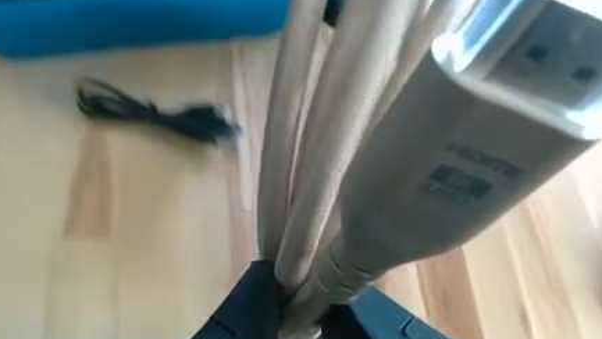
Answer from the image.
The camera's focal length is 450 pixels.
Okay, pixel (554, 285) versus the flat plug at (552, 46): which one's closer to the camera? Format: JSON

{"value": "flat plug at (552, 46)"}

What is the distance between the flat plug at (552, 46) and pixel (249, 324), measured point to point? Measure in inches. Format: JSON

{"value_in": 2.1}

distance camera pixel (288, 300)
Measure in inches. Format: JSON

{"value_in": 3.6}

